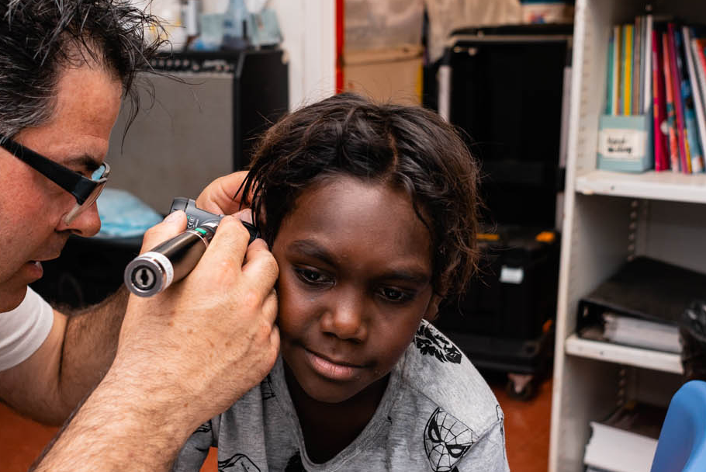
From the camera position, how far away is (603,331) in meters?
2.34

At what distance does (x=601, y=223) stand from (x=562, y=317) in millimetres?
291

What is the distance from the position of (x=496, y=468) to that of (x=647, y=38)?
154 centimetres

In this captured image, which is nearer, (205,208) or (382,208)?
(382,208)

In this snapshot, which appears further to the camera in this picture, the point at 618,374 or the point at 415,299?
the point at 618,374

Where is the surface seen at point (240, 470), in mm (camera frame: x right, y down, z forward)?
(-135, 281, 1118)

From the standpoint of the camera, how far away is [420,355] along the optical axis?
1.14m

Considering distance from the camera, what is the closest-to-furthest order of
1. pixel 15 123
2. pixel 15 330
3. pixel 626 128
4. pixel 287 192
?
pixel 15 123, pixel 287 192, pixel 15 330, pixel 626 128

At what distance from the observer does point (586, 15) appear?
2.16 m

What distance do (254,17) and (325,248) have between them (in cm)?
209

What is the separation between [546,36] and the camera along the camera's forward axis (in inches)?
136

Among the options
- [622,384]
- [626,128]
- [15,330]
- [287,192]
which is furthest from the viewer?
[622,384]

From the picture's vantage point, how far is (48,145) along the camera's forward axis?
0.95 metres

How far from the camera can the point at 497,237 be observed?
10.9 ft

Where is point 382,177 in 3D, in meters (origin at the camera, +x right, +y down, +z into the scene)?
(0.03, -0.06, 1.06)

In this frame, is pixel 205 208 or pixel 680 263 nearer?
pixel 205 208

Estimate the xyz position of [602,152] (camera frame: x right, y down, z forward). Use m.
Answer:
(0.59, -0.19, 2.29)

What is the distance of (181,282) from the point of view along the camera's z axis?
914 millimetres

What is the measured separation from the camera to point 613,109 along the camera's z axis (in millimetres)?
2329

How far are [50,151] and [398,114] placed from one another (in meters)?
0.41

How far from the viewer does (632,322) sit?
7.37ft

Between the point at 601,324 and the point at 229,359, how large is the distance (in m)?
1.65

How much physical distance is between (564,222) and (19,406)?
1286 millimetres
